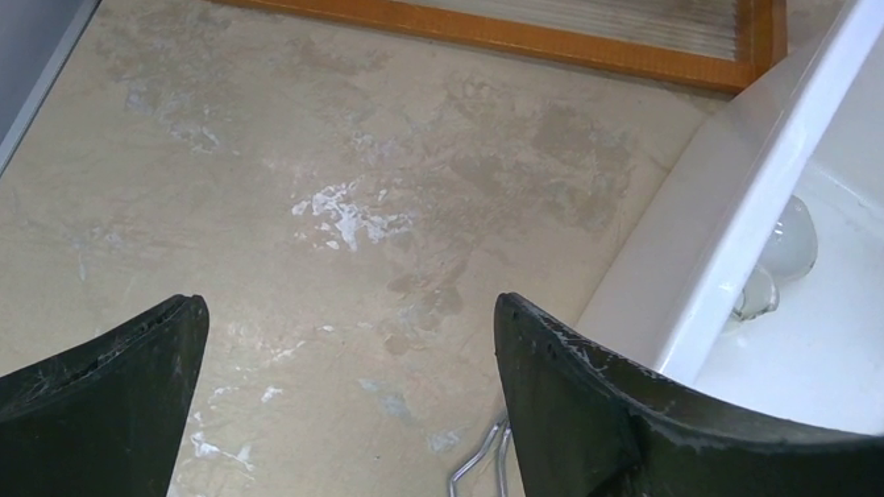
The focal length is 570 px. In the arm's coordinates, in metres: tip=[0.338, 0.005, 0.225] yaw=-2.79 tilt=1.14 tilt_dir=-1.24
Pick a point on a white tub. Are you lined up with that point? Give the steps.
White tub: at (817, 136)
Going straight down, the gripper lands at: (344, 352)
Error right in the image ~ 0.170 m
Error up in the image ~ 0.066 m
Image right, in the arm's axes = (cos(yaw), sin(yaw)) = (cos(-2.79), sin(-2.79)) = (-0.939, -0.344)
Image up, in the arm's axes = (-sin(yaw), cos(yaw)) = (0.344, -0.939)
Move = error right * image right + error up * image up = 0.170 * (-0.939, -0.344) + 0.066 * (0.344, -0.939) = (-0.137, -0.120) m
New position = tip + move = (0.338, 0.005) + (-0.137, -0.120) = (0.201, -0.115) m
Distance to move = sqrt((-0.137)**2 + (-0.120)**2) = 0.182 m
Lined up (within 0.02 m)? 0.182 >= 0.02, so no
